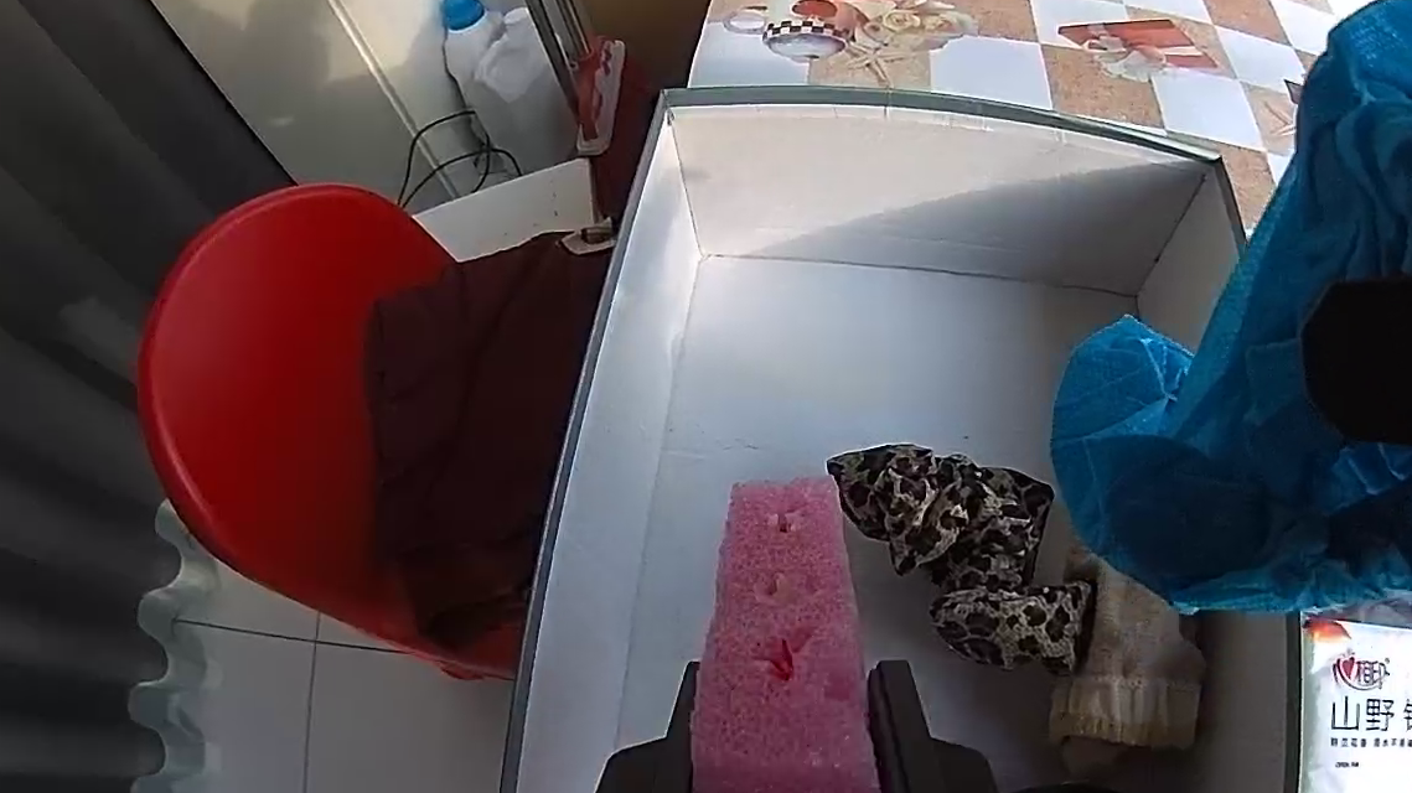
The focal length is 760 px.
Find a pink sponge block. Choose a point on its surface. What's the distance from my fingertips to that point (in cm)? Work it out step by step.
Where the fingertips would meet: at (791, 693), depth ≈ 13.1 cm
Pink sponge block: at (795, 642), depth ≈ 9.8 cm
Ahead = object depth − fingertip depth = 9.8 − 13.1 = -3.3 cm
Right of the fingertips ≈ 0.1 cm
Down from the fingertips ≈ -1.6 cm
Total distance = √(ahead² + right² + down²) = √((-3.3)² + 0.1² + (-1.6)²) = 3.7 cm
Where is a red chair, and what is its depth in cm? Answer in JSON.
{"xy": [279, 419], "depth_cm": 45.2}
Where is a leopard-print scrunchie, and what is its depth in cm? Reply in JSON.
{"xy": [968, 549], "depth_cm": 23.2}
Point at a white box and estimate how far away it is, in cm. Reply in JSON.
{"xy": [937, 196], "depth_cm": 27.4}
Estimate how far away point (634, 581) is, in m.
0.276
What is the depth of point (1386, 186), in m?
0.063
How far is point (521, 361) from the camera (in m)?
0.571
